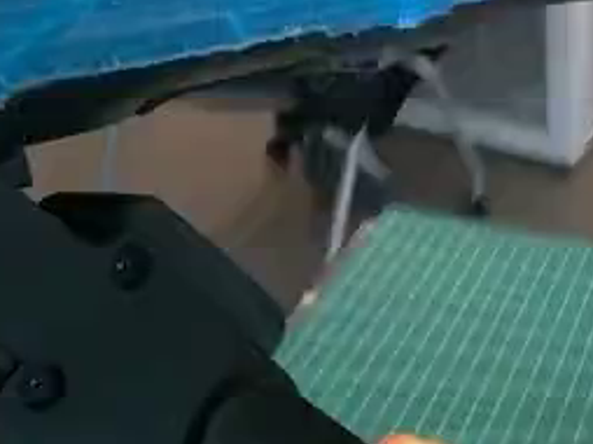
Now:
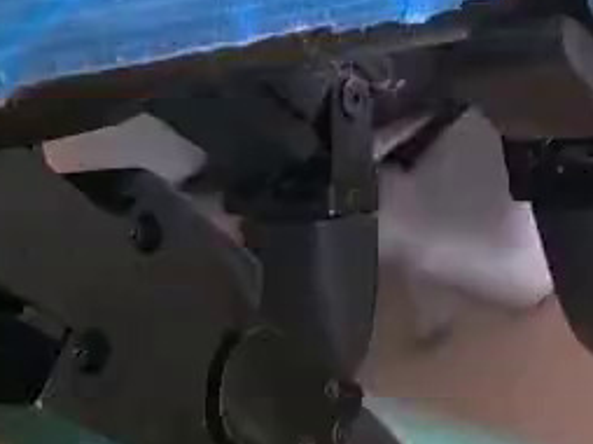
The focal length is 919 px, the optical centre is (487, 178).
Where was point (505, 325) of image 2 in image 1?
[549, 184]
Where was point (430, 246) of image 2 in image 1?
[471, 115]
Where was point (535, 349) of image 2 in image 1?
[578, 202]
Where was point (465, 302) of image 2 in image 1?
[509, 164]
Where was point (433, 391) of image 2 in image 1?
hidden
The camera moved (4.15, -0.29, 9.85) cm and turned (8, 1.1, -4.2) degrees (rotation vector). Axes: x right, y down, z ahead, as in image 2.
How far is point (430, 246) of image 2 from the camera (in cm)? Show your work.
Match in image 1: (471, 115)
Lens distortion: small
With the camera's turn undone = (471, 115) rotated by (-8, -1.1, 4.2) degrees = (453, 242)
Parallax in x = 453 - 430 = 23 px
Pixels from centre = 453 - 487 = -34 px
Depth = (focal length · move right - pixels from centre · move ahead) / parallax = (919 · 4.15 - (-34) · 9.85) / 23 = (3813.85 - (-334.9)) / 23 = 4148.75 / 23 = 180.4 cm
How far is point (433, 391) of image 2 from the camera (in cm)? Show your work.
Match in image 1: hidden, so can't triangulate
Estimated depth ≈ 149.6 cm
